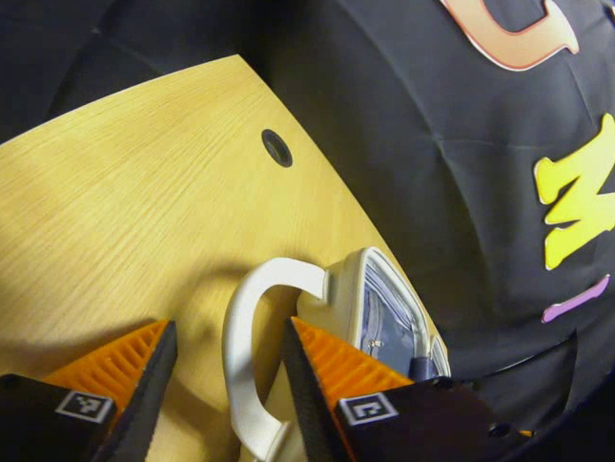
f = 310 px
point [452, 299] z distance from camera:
0.708 meters
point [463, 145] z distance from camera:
0.423 meters
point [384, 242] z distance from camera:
0.570 meters
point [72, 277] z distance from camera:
0.097 meters
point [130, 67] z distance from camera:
0.340 meters
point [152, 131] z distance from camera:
0.168 meters
